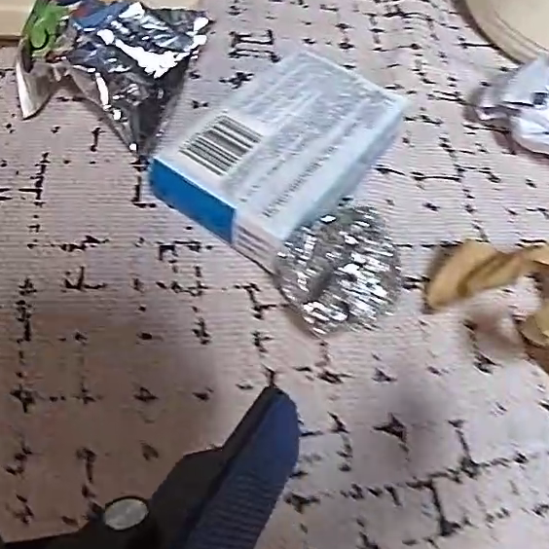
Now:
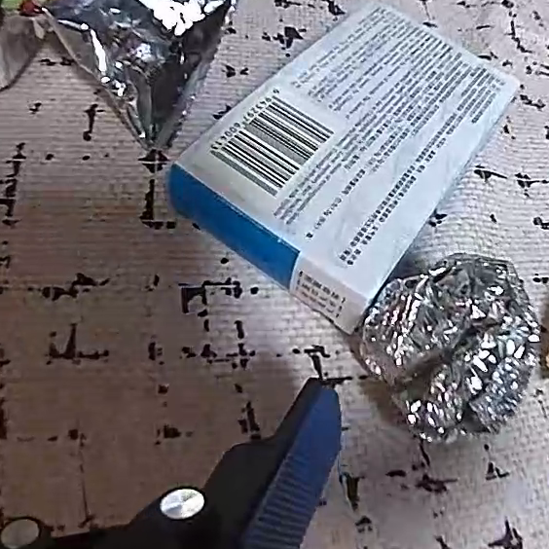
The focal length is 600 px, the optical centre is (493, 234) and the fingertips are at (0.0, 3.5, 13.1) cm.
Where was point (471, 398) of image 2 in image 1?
[345, 295]
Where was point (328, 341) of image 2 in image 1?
[259, 280]
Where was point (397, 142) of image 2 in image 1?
[309, 142]
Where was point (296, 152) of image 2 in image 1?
[237, 149]
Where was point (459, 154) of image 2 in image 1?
[355, 150]
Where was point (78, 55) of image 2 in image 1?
[87, 91]
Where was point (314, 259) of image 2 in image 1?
[246, 215]
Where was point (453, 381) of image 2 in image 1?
[333, 286]
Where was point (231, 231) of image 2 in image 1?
[192, 202]
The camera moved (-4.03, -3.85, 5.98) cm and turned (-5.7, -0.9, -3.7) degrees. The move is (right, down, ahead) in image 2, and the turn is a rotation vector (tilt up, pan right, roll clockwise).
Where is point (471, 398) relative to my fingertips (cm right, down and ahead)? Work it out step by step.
Match in image 1: (345, 295)
Lens distortion: small
Without the rotation = (345, 295) rotated by (5.7, 0.9, 3.7) degrees = (354, 226)
Parallax in y = 226 - 398 = -172 px
Pixels from centre = 226 - 234 = -8 px
Depth = (focal length × move down - pixels from centre × move ahead) / parallax = (600 × (-3.85) - (-8) × 5.98) / (-172) = (-2310 - (-47.84)) / (-172) = -2262.16 / (-172) = 13.2 cm
Right of the camera = (x - centre x) × depth / focal length = (471 - 493) × 13.2 / 600 = -0.5 cm
Down from the camera = (y - centre y) × depth / focal length = (398 - 234) × 13.2 / 600 = 3.6 cm
From the fingertips = (right, down, depth) - fingertips = (-0.5, 3.6, 13.2) - (0.0, 3.5, 13.1) = (-0.5, 0.1, 0.1) cm
Between the fingers? yes
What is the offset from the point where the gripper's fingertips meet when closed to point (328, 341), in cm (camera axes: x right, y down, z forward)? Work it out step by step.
Match in image 1: (259, 280)
Lens distortion: significant, but it mostly cancels in the depth
Without the rotation = (259, 280) rotated by (5.7, 0.9, 3.7) degrees = (270, 205)
Parallax in y = 205 - 341 = -136 px
Pixels from centre = 205 - 234 = -29 px
Depth = (focal length × move down - pixels from centre × move ahead) / parallax = (600 × (-3.85) - (-29) × 5.98) / (-136) = (-2310 - (-173.42)) / (-136) = -2136.58 / (-136) = 15.7 cm
Right of the camera ≈ -4.5 cm
Down from the camera ≈ 2.9 cm
From the fingertips = (right, down, depth) - fingertips = (-4.5, 2.9, 15.7) - (0.0, 3.5, 13.1) = (-4.5, -0.6, 2.6) cm
Between the fingers? no
